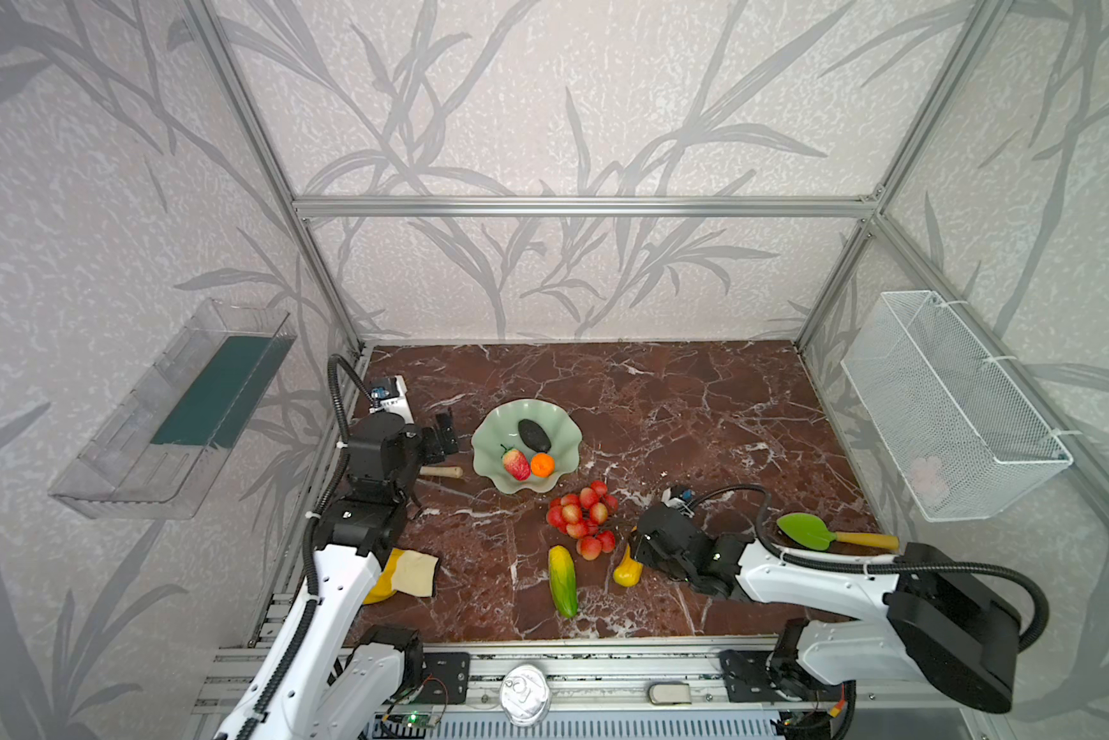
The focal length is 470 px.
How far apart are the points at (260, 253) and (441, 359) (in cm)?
45.2
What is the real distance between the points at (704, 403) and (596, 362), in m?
0.284
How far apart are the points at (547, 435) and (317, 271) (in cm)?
63.4
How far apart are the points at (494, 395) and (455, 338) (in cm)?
24.1
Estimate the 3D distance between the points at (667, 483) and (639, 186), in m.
0.614
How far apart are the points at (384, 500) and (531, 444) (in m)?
0.464
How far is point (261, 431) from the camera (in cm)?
90.4
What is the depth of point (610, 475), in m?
0.995
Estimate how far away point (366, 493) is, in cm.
56.8
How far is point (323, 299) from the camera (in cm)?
111.8
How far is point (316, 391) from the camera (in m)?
1.100
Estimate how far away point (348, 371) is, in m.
0.605
